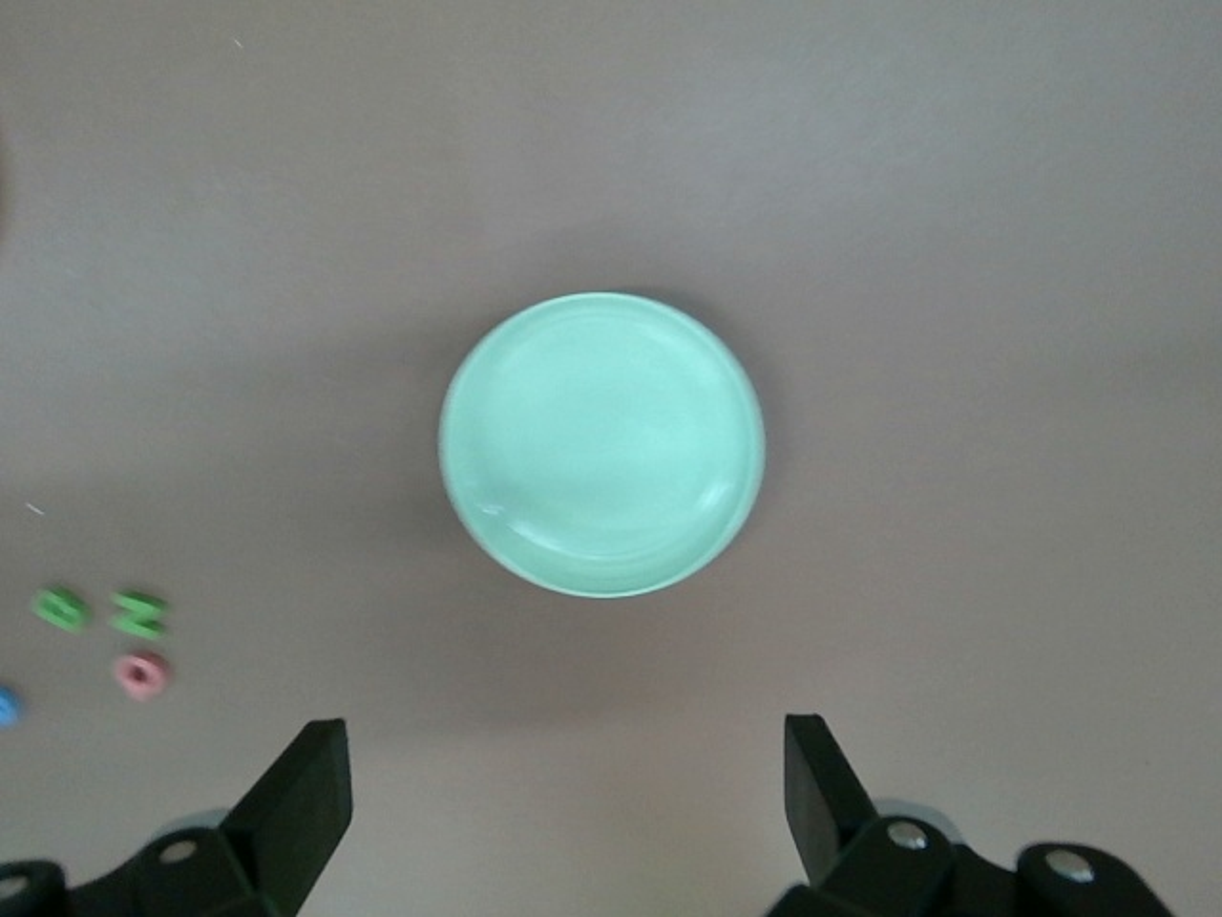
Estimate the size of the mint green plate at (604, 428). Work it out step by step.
True size ~ 20.1 cm
Edge pixels: (440, 445), (762, 445)
Size in the image = 762 - 440 = 322 px
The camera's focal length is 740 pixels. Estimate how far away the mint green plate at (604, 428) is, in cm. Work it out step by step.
Distance = focal length * true size / size in the image = 740 * 20.1 / 322 = 46.2 cm
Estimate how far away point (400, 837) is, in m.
0.60
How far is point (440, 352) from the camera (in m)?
0.47
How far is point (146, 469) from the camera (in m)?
0.51
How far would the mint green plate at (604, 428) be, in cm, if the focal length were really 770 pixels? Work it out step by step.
Distance = focal length * true size / size in the image = 770 * 20.1 / 322 = 48.1 cm
